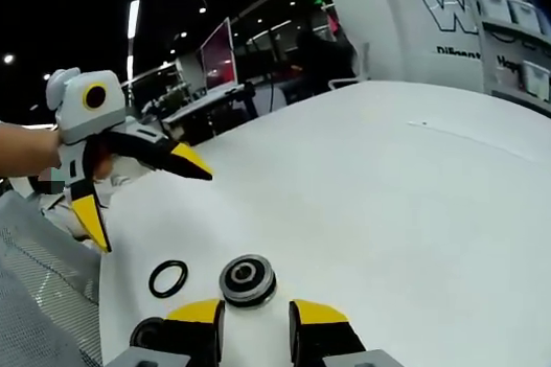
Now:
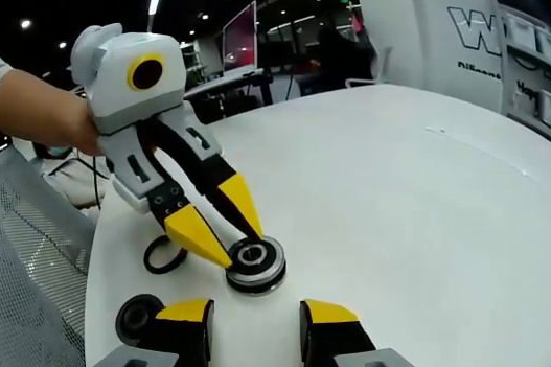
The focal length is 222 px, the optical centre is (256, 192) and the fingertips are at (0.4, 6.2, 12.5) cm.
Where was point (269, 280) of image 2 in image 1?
[260, 294]
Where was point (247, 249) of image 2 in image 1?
[238, 268]
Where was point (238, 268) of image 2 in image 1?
[232, 286]
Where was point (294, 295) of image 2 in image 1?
[285, 305]
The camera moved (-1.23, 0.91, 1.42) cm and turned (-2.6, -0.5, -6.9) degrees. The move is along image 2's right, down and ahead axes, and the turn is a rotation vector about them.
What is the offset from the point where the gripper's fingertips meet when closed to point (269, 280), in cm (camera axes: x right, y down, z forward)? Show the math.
Match in image 1: (260, 294)
Lens distortion: small
With the camera's turn undone = (260, 294) rotated by (2.6, 0.5, 6.9) degrees = (250, 282)
Disparity in x = 250 - 269 = -19 px
Pixels from centre = 250 - 256 = -6 px
Depth = (focal length * move right - pixels from centre * move ahead) / disparity = (222 * (-1.23) - (-6) * 1.42) / (-19) = (-273.06 - (-8.52)) / (-19) = -264.54 / (-19) = 13.9 cm
Right of the camera ~ 0.9 cm
Down from the camera ~ 5.8 cm
Offset = (right, down, depth) - fingertips = (0.9, 5.8, 13.9) - (0.4, 6.2, 12.5) = (0.5, -0.4, 1.4) cm
Is that point where the fingertips would close? maybe
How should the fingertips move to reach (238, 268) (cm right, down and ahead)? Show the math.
Match in image 1: (232, 286)
Lens distortion: too large to triangulate
Estimated depth ~ 13.8 cm
Right of the camera ~ -1.1 cm
Down from the camera ~ 4.9 cm
Offset = (right, down, depth) - fingertips = (-1.1, 4.9, 13.8) - (0.4, 6.2, 12.5) = (-1.5, -1.3, 1.3) cm
Is that point where the fingertips would close? maybe
